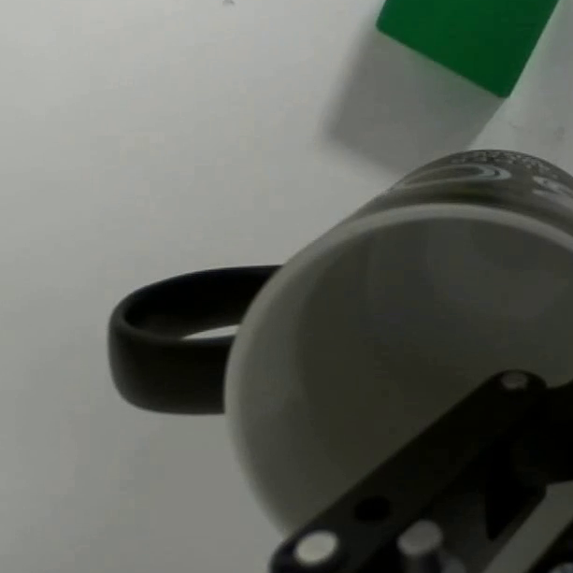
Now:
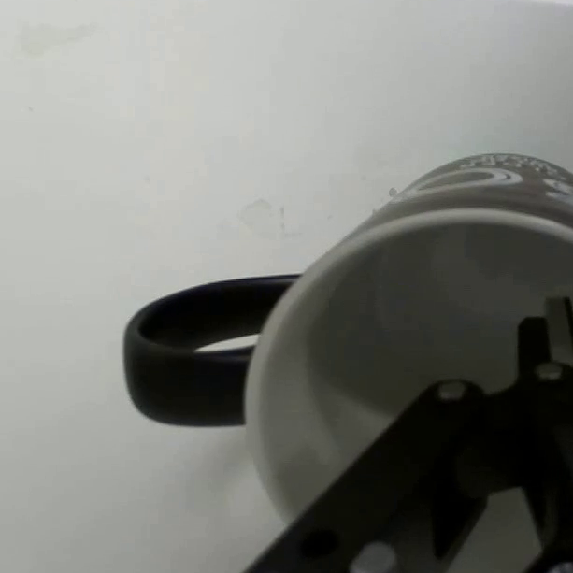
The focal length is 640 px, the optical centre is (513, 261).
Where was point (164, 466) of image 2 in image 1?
[95, 141]
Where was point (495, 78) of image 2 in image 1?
out of view
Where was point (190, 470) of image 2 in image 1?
[122, 152]
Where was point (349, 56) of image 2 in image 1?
out of view
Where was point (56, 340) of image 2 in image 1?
out of view
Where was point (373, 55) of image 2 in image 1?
out of view
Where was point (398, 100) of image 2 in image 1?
out of view
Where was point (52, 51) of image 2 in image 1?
out of view
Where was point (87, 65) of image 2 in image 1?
out of view
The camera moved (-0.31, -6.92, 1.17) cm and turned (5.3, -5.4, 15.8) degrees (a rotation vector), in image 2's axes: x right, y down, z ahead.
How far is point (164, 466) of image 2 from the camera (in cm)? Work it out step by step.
Match in image 1: (95, 141)
Lens distortion: small
Corrected for the turn = (95, 141) rotated by (-5.3, 5.4, -15.8) degrees = (170, 308)
Disparity in y = 308 - 466 = -158 px
Pixels from centre = 308 - 261 = 47 px
Depth = (focal length · move down - pixels from centre · move ahead) / disparity = (640 · (-6.92) - 47 · 1.17) / (-158) = (-4428.8 - 54.99) / (-158) = -4483.79 / (-158) = 28.4 cm
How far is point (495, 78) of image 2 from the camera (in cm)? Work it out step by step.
Match in image 1: out of view, so can't triangulate
Depth by eye ≈ 23.7 cm
